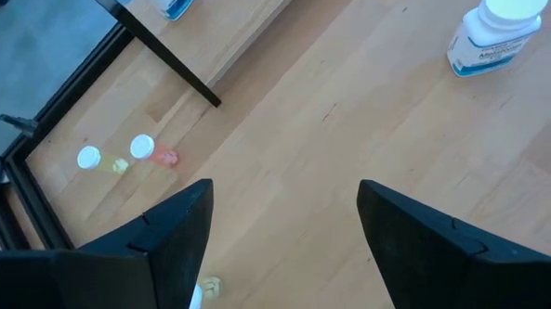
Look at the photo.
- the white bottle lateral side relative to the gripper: Right.
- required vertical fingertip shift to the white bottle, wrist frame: Up: 6.3 centimeters.
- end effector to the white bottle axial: 16.3 centimeters.
